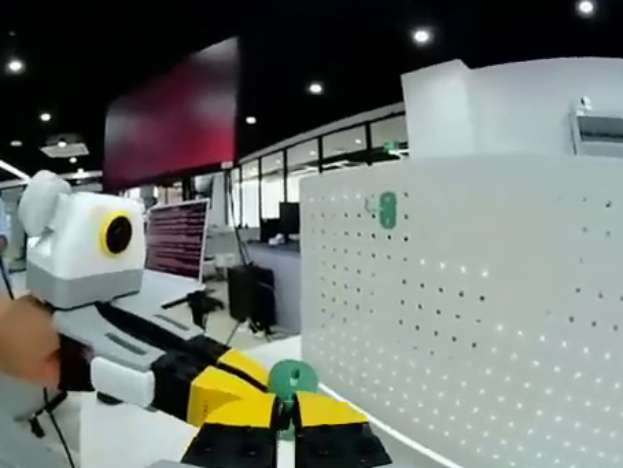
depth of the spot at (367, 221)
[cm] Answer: roughly 38.3 cm
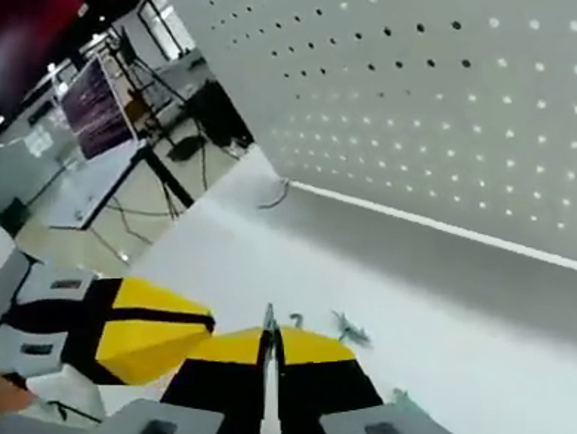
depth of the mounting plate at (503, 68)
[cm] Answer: roughly 13.9 cm
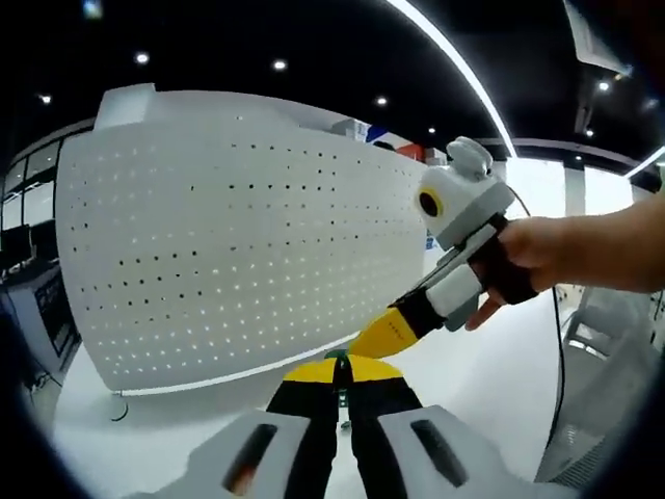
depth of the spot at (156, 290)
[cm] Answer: roughly 19.9 cm
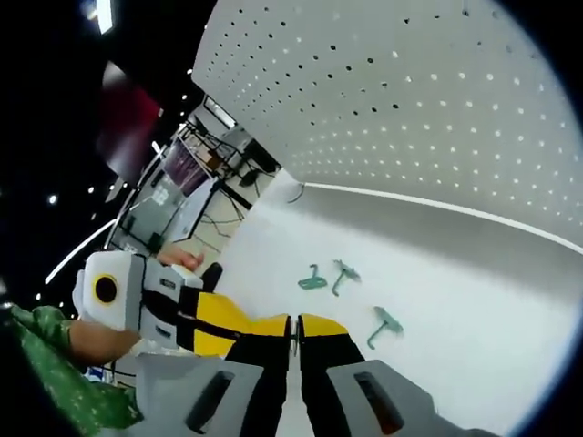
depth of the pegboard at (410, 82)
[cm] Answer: roughly 10.6 cm
